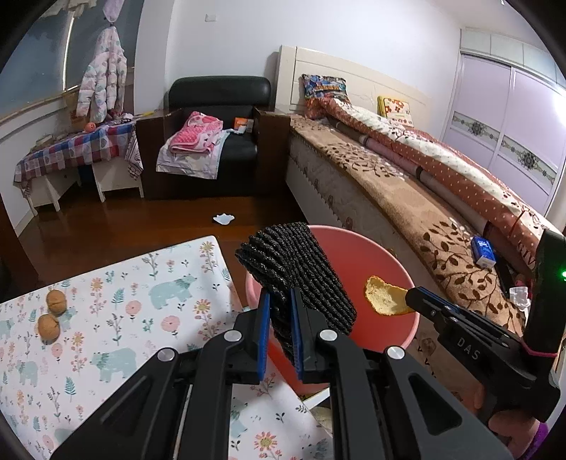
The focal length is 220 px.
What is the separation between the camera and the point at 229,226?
44.13 inches

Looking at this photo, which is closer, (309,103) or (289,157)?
(289,157)

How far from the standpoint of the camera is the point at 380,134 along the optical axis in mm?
820

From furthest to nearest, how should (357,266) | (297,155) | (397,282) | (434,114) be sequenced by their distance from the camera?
(434,114), (297,155), (357,266), (397,282)

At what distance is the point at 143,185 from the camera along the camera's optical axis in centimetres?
114.6

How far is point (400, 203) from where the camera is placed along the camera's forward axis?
50.6cm

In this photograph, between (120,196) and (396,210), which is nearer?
(396,210)

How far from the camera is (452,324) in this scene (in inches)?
3.72

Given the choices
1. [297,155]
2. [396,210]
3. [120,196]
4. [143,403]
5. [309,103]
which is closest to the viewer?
[143,403]

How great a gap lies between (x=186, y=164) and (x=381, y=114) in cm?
173.1

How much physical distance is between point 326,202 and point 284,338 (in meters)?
0.787

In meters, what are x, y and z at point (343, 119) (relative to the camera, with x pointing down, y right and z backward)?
(-0.701, 0.361, -1.084)

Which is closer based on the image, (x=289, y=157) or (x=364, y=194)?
(x=364, y=194)

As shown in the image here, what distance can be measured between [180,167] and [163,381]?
1233mm

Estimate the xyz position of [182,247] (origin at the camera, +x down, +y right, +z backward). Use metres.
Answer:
(0.010, -0.141, -0.291)

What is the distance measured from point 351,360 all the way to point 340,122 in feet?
4.481

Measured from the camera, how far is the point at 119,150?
971 mm

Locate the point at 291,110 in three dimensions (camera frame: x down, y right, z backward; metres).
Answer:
(-1.054, 0.087, -1.545)

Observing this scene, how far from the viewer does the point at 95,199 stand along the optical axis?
118.3 cm

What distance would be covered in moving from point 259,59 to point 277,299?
1.956 m

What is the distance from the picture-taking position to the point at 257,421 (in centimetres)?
14.7

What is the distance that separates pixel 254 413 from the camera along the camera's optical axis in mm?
153

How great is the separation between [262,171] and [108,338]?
120.6 centimetres
